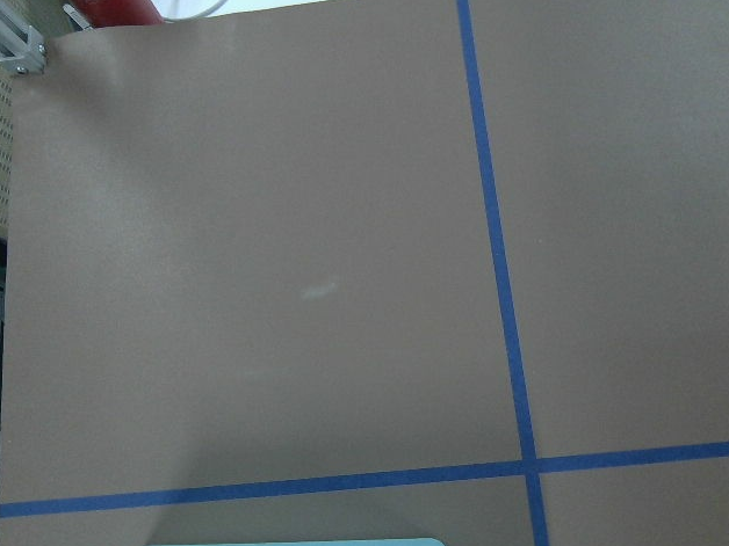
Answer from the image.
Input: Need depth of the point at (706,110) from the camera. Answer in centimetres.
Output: 43.0 cm.
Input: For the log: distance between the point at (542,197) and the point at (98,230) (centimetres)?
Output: 36.6 cm.
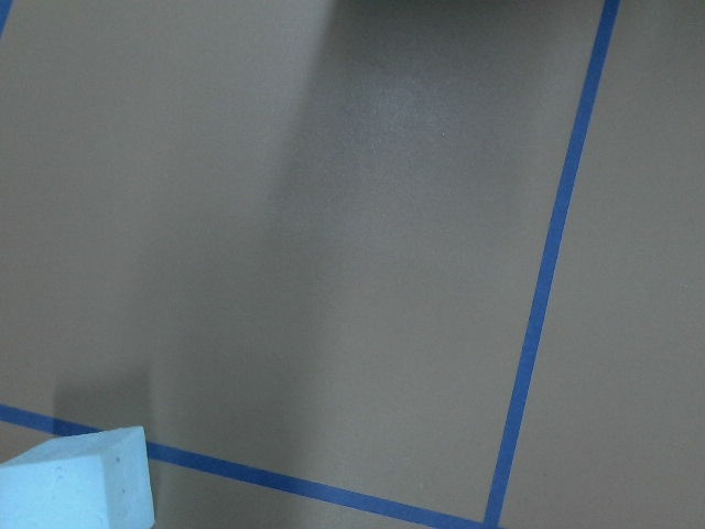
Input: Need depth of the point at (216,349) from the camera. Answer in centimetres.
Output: 32.7 cm.
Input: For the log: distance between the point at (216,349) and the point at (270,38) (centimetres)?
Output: 21.1 cm.
